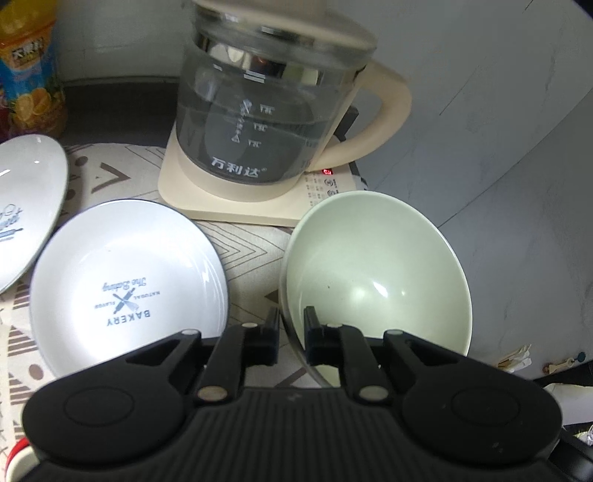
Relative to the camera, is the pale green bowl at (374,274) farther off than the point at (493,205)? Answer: No
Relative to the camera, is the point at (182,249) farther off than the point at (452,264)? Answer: Yes
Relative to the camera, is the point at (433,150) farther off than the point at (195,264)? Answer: Yes
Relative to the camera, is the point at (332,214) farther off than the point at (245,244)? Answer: No
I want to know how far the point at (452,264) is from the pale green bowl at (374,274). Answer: About 6.9 cm
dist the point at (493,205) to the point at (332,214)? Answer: About 75.2 cm
